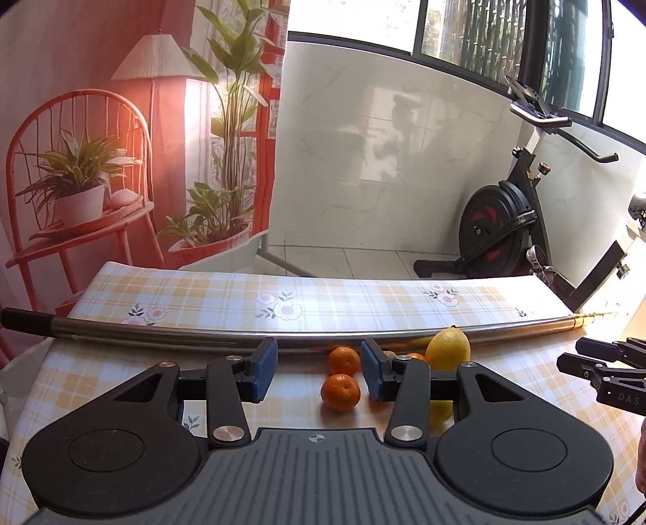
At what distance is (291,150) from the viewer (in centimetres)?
122.2

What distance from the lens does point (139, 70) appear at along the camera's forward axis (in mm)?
511

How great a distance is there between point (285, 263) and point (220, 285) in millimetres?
860

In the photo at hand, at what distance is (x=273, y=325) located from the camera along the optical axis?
0.380m

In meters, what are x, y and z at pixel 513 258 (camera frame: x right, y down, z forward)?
(0.804, -0.060, 1.052)

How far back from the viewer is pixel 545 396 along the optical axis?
0.993 feet

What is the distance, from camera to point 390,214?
1482mm

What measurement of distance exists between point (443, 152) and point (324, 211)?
0.666m

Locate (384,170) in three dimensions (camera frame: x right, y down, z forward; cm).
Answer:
(31.1, -48.1, 134.3)

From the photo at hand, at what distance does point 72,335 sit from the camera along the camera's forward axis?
279mm

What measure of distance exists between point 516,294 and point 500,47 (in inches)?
64.01

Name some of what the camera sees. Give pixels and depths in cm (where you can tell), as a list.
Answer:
- yellow lemon (448, 349): 31.1 cm
- printed backdrop (120, 141): 57.6 cm
- exercise bike (501, 225): 112.4 cm
- long metal pole (282, 337)

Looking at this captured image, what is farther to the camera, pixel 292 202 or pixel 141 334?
pixel 292 202

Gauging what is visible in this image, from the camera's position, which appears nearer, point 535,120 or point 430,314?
point 430,314

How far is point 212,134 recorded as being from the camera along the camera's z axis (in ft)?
2.619

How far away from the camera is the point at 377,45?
3.549ft

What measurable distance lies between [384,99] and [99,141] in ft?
3.660

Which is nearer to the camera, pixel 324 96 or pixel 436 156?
pixel 324 96
